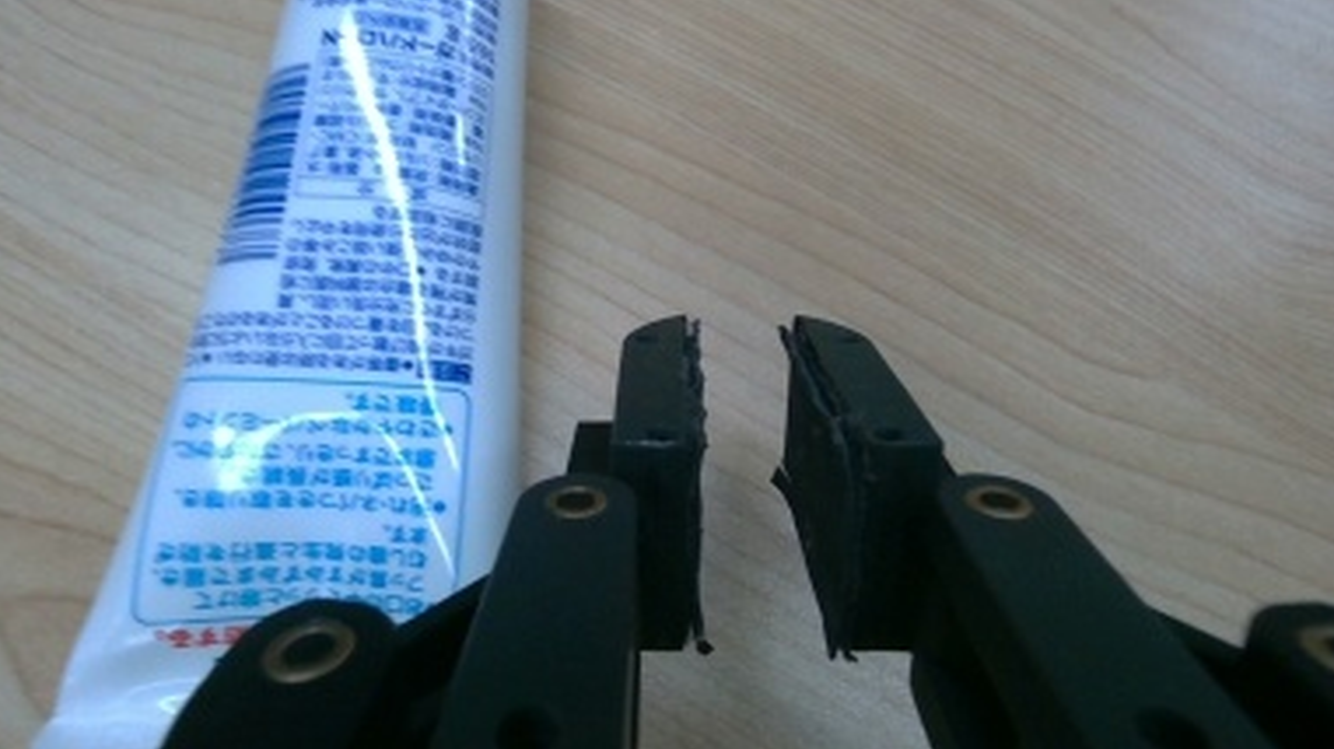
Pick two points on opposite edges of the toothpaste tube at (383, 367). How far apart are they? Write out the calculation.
True size: about 4.6 cm
Endpoints: (205, 307), (517, 412)
Size in pixels = sqrt((517 - 205)^2 + (412 - 307)^2) = 329 px
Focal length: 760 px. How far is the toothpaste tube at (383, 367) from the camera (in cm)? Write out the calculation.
Distance = focal length * true size / size in pixels = 760 * 4.6 / 329 = 10.6 cm
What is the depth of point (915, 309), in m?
0.144
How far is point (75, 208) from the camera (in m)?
0.137
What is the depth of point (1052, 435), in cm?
13.5
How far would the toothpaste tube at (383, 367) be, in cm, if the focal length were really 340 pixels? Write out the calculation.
Distance = focal length * true size / size in pixels = 340 * 4.6 / 329 = 4.8 cm
